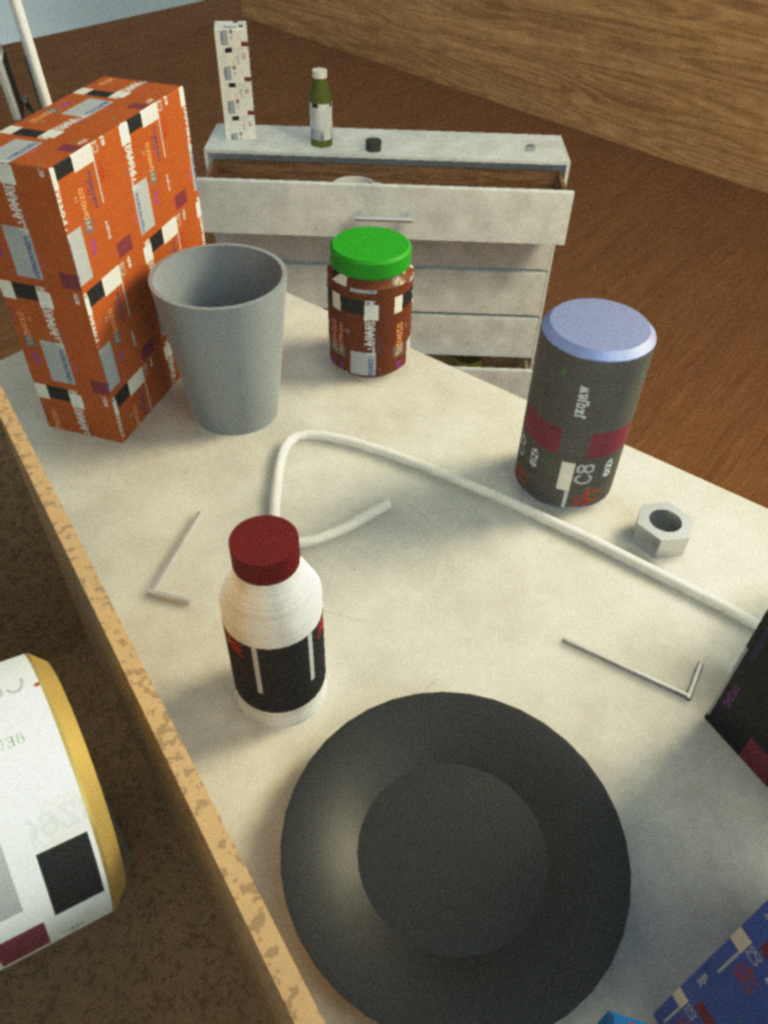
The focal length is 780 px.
Ranking the jar seen at 369,300 and the can seen at 582,400 by depth, the farther comes out as the jar.
The depth of point 705,283 is 254.4 cm.
In camera coordinates, the nut seen at 666,522 has a depth of 50.1 cm.
The image puts the hex key seen at 169,564 at a depth of 47.0 cm.
The estimated depth of point 115,273 from the camera is 50.0 cm.
The actual distance between the hex key seen at 169,564 and the jar seen at 369,300 is close to 24.0 cm.
The depth at point 105,264 is 48.8 cm.
Point 415,122 lies at roughly 356.6 cm from the camera.
